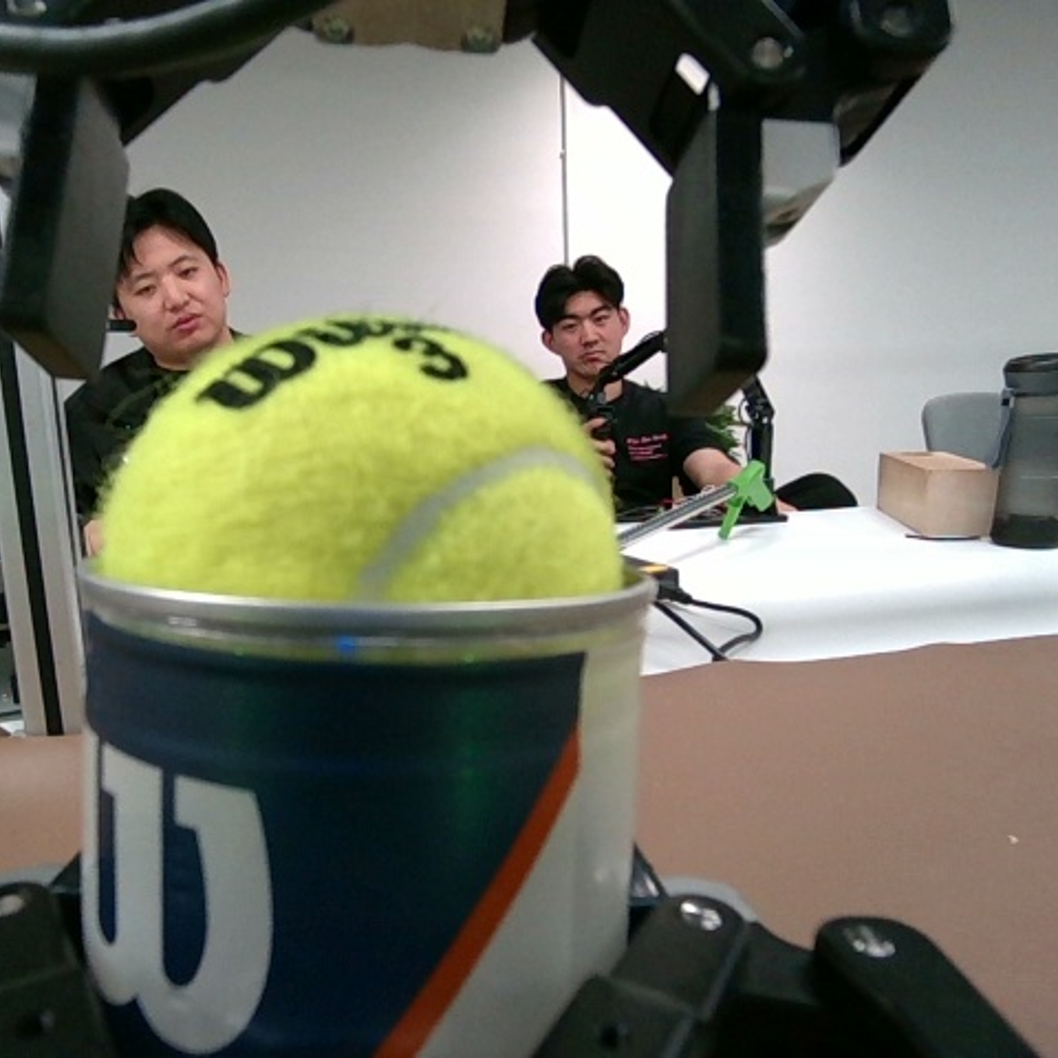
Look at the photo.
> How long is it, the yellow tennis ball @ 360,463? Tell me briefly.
At full length, the yellow tennis ball @ 360,463 measures close to 0.056 metres.
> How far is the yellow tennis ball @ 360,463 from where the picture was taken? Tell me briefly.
The yellow tennis ball @ 360,463 sits 0.086 metres from the camera.
